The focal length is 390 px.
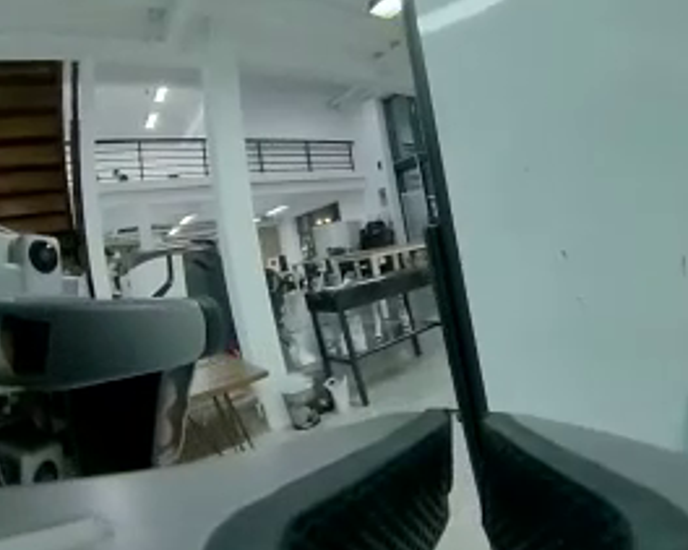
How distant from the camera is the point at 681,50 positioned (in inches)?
8.79

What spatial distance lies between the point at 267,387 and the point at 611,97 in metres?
2.762

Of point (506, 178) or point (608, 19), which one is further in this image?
point (506, 178)

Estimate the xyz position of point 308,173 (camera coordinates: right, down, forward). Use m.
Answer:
(-0.490, -1.314, 5.172)

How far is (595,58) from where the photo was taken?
28.5 centimetres

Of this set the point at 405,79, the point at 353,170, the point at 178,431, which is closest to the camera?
the point at 178,431

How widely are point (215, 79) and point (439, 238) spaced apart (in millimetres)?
2772

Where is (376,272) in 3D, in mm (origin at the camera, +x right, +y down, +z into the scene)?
(332, -24, 4153)

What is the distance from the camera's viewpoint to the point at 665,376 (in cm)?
29.6

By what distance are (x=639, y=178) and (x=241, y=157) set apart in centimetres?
276.3

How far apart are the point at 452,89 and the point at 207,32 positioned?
9.572 ft

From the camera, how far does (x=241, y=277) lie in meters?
2.738

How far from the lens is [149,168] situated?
6.138 m

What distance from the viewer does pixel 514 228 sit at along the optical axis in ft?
1.285

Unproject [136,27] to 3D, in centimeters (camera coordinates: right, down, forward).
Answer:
(-149.2, -156.7, 234.8)

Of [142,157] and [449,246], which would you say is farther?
[142,157]

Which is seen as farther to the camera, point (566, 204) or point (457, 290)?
point (457, 290)

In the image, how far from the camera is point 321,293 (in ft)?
9.616

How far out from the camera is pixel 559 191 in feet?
1.132

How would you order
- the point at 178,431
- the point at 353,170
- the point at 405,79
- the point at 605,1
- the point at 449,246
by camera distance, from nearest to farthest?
the point at 178,431 < the point at 605,1 < the point at 449,246 < the point at 405,79 < the point at 353,170

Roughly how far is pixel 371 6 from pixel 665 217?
7.885 ft

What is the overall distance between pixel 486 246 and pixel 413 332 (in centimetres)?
289.7

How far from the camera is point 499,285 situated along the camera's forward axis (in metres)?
0.422
